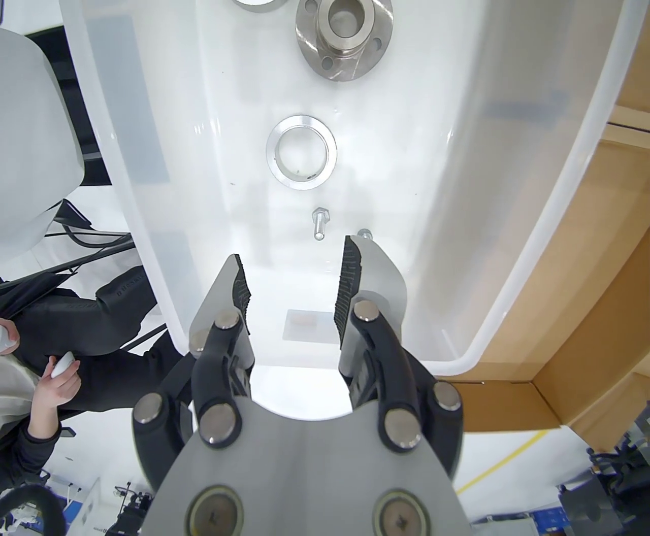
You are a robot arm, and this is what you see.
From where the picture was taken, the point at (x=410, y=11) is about 132 millimeters away.
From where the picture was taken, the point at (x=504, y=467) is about 2291 millimeters away.
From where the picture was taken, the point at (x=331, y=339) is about 175 millimeters away.
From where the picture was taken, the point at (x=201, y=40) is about 147 millimeters away.
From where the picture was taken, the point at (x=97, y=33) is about 81 millimeters away.
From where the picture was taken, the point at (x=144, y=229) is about 116 millimeters away.
